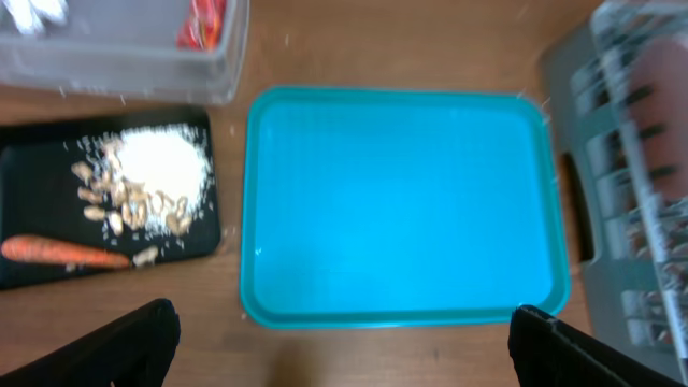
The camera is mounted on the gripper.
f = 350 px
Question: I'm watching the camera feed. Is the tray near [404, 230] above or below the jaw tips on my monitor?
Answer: Above

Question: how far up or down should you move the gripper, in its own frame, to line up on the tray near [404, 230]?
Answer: Down by 17 cm

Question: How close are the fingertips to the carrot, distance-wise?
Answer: Roughly 45 cm

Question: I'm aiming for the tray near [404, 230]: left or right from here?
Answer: Right

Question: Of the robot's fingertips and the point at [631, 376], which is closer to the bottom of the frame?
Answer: The point at [631, 376]

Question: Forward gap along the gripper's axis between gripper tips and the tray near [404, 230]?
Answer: Roughly 32 cm

